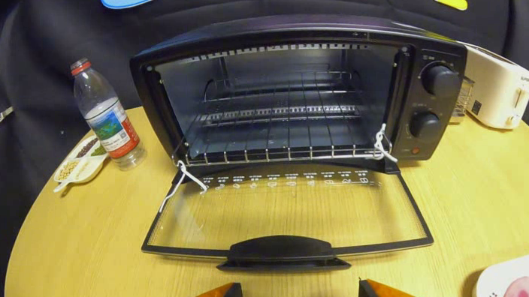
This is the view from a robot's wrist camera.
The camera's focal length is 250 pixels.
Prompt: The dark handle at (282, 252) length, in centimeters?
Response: Based on the photo, the length of the dark handle at (282, 252) is estimated at 9.4 cm.

